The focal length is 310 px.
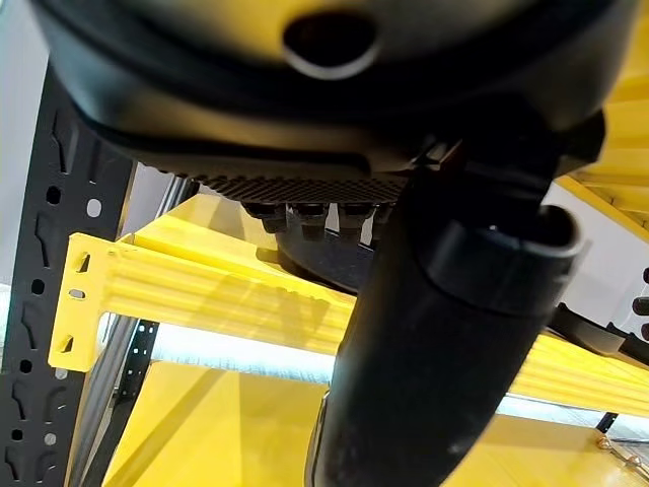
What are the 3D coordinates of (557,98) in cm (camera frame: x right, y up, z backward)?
(3.6, 2.6, -4.9)

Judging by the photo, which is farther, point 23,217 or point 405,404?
point 23,217

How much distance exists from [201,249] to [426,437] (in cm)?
20.9

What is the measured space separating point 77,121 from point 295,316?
19.1 cm

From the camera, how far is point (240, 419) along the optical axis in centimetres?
60.2

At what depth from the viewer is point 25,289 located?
203 millimetres

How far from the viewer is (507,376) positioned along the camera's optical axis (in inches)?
2.43

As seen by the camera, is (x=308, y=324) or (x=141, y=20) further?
(x=308, y=324)

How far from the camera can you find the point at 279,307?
240mm

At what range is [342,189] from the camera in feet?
0.245

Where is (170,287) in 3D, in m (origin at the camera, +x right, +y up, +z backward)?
(-0.119, -0.020, -0.220)

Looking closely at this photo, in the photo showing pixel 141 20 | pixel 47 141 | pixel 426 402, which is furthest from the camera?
pixel 47 141

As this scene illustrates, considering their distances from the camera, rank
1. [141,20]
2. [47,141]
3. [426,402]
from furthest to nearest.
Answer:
[47,141] → [426,402] → [141,20]

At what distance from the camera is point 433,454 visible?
0.228 ft

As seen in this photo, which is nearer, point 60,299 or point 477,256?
point 477,256

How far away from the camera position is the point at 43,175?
190 mm

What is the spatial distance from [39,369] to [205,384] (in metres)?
0.494

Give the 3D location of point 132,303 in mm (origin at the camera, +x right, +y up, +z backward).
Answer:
(-146, -31, -220)

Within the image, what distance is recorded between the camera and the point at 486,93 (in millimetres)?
47

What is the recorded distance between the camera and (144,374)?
65.9cm

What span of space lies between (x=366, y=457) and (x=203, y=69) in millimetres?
85

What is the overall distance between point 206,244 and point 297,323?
9.6cm

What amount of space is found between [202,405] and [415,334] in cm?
67.1
